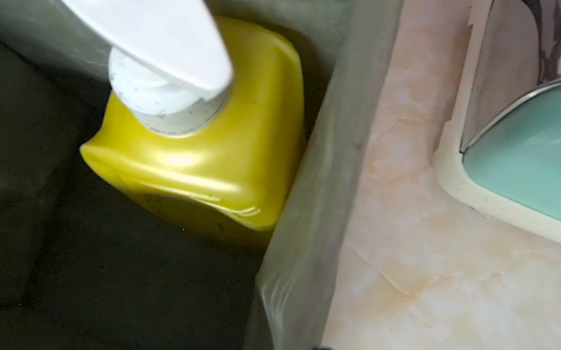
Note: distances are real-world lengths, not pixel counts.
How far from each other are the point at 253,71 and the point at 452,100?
0.266 meters

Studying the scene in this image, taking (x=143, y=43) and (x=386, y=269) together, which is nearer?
(x=143, y=43)

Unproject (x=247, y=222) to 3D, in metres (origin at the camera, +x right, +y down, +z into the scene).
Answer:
(-0.013, 0.016, 0.179)

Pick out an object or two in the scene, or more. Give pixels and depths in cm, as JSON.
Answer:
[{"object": "yellow pump bottle", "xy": [203, 154], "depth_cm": 16.1}]

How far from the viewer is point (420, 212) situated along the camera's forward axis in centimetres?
36.0

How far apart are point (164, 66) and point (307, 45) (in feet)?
0.261

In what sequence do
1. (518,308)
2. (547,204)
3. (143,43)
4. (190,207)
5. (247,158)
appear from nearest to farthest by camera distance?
(143,43) → (247,158) → (190,207) → (547,204) → (518,308)

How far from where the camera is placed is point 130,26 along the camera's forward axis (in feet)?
0.325

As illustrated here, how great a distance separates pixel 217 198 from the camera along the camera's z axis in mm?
165

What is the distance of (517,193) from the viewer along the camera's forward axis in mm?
301

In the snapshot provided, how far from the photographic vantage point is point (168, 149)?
0.162m

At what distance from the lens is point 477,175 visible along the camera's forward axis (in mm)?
310

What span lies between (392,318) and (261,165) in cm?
22.9

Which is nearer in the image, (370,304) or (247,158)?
(247,158)

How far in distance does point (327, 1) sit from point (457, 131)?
0.229m

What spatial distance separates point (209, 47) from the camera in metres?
0.100

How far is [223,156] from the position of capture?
16.0 centimetres

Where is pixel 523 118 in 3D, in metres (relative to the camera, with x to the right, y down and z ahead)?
(0.128, -0.028, 0.229)
